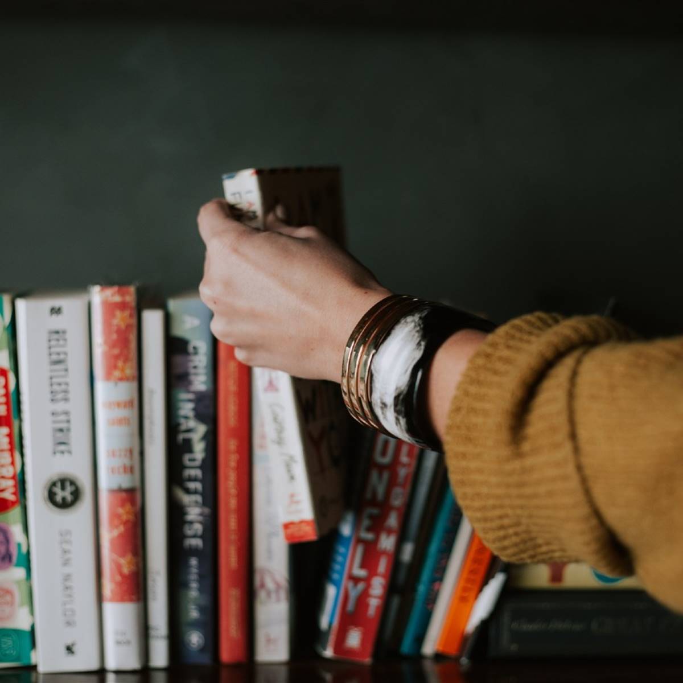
Operator: Could you work out the distance between the book being pulled from shelf at pixel (286,395) and the hardcover book at pixel (117,474)? Round it.
Robot: approx. 5 inches
Operator: What's the straight distance from the gold bangle at pixel (353,353) over to the spot at pixel (470,48)? Round it.
Robot: approx. 16 inches
Operator: What's the distance to the gold bangle at pixel (353,353) from the camera position? Round it.
Robot: approx. 24 inches
Operator: Which one is more in the foreground, the paperback book at pixel (59,477) or the stacked bangle bracelet at pixel (399,364)?
Robot: the stacked bangle bracelet
